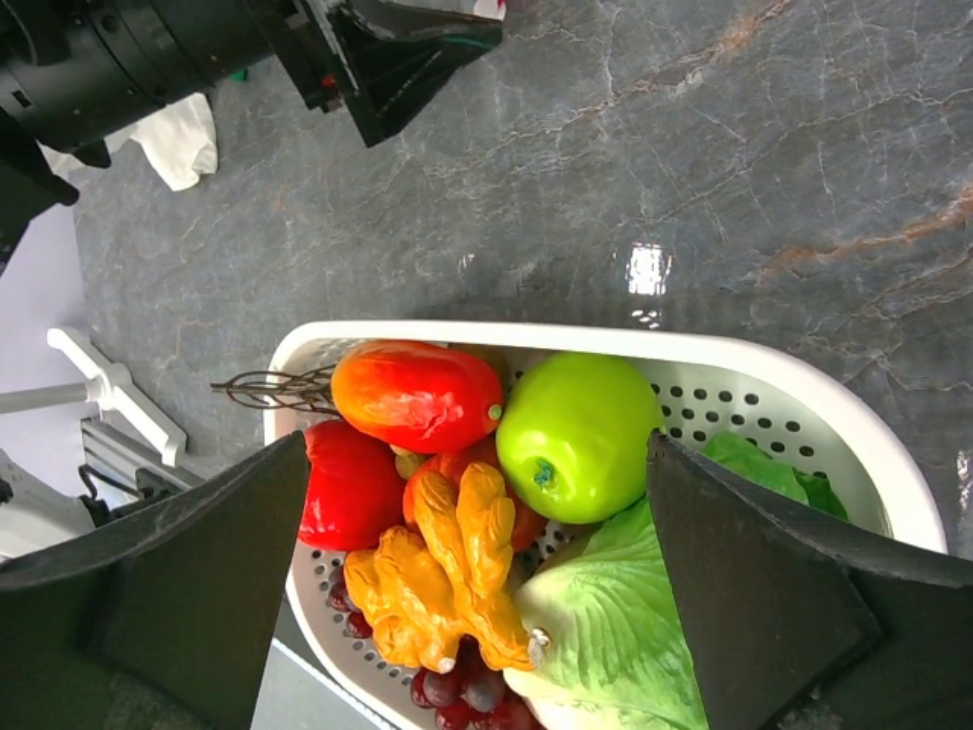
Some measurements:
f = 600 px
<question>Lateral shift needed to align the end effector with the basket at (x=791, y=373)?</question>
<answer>right: 99 millimeters</answer>
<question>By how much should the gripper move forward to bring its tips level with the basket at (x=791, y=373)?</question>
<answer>roughly 38 millimeters</answer>
